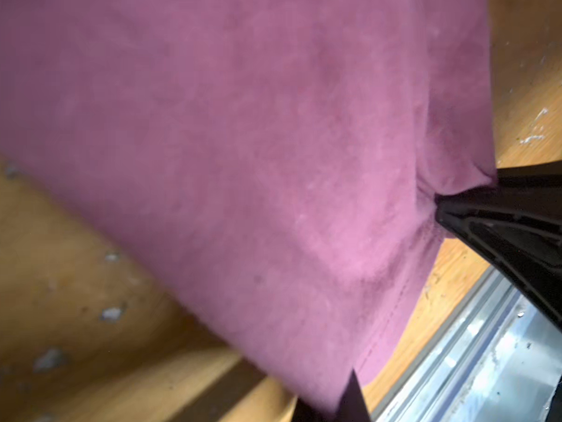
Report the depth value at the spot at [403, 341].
Roughly 6.2 inches from the viewpoint.
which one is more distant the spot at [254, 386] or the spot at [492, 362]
The spot at [492, 362] is the more distant one.
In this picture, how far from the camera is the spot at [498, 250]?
Roughly 4.5 inches from the viewpoint.
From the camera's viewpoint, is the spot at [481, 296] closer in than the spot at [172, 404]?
no
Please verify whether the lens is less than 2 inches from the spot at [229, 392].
no
